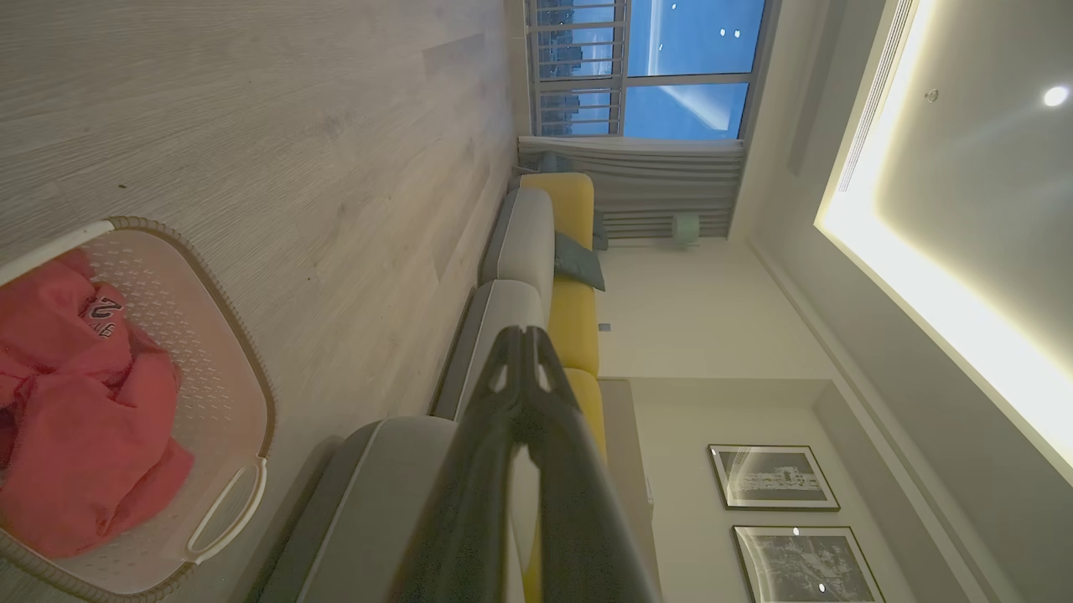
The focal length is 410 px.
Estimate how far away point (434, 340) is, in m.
1.51
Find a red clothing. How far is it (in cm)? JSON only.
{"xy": [98, 463], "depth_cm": 30.8}
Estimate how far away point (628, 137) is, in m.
4.14
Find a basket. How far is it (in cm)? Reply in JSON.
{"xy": [143, 258], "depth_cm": 36.6}
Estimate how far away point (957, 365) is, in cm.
209.3
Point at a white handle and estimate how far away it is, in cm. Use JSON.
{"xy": [195, 554], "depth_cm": 37.0}
